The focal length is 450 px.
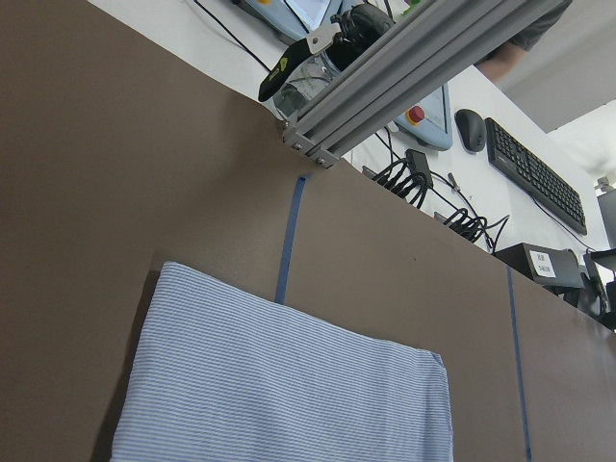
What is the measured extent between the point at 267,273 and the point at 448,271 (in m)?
0.289

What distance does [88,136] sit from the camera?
351mm

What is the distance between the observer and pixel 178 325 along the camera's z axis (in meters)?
0.341

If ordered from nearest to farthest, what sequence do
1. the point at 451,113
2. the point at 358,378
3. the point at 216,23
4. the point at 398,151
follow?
the point at 358,378 → the point at 216,23 → the point at 398,151 → the point at 451,113

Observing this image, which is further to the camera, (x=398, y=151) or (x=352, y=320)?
(x=398, y=151)

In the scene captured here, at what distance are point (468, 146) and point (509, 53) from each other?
2.011 ft

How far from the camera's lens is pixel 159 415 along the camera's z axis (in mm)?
305

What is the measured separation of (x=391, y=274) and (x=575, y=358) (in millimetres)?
434

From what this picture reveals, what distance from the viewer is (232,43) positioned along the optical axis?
0.644 m

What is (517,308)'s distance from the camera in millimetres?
674

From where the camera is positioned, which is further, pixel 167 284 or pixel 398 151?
pixel 398 151

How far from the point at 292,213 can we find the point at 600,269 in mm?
1032

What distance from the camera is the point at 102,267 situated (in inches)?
12.71

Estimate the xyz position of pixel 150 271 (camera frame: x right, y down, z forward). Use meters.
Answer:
(-0.121, 0.029, 0.344)

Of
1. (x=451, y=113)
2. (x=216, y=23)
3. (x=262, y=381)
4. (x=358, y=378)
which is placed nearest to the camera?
(x=262, y=381)

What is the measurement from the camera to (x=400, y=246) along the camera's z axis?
0.549 metres

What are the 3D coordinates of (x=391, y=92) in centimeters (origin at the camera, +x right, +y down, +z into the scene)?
(7.5, -12.8, 40.7)

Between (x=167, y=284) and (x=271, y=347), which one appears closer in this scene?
(x=167, y=284)

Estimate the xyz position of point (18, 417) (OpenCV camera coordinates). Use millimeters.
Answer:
(-170, 108, 262)

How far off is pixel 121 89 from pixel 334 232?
246 millimetres

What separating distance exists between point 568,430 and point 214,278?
0.579 metres

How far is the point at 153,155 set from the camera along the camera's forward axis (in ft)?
1.248

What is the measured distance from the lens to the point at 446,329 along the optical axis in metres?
0.547
